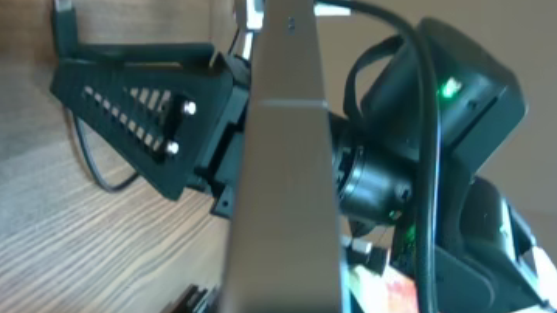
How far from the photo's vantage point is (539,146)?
0.845 metres

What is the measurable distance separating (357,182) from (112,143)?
0.128 meters

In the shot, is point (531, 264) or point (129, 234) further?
point (129, 234)

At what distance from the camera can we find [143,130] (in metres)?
0.243

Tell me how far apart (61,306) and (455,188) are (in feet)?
0.860

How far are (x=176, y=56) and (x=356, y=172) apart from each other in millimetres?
120

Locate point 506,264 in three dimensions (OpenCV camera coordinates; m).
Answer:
(0.123, 0.058, 0.273)

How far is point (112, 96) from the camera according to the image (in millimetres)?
234

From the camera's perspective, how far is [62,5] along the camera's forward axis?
0.827 ft

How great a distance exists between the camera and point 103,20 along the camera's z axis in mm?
289

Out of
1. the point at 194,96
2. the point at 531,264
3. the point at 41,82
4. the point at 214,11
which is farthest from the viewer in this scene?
the point at 214,11

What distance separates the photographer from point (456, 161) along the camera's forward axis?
26.6cm

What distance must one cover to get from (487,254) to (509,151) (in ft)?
2.156

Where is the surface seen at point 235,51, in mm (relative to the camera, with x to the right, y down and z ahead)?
(-46, -111, 527)

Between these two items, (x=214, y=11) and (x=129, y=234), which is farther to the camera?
(x=214, y=11)

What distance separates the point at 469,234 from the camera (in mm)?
275

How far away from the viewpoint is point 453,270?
270 millimetres

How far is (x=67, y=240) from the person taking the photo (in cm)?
32.6

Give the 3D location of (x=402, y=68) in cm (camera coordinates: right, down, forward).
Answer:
(6.4, -4.5, 25.6)

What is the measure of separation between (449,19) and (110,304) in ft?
2.245

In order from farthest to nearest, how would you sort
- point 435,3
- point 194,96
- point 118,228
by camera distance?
point 435,3 → point 118,228 → point 194,96

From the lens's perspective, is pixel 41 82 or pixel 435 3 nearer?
pixel 41 82

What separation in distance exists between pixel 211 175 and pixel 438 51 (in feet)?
0.409
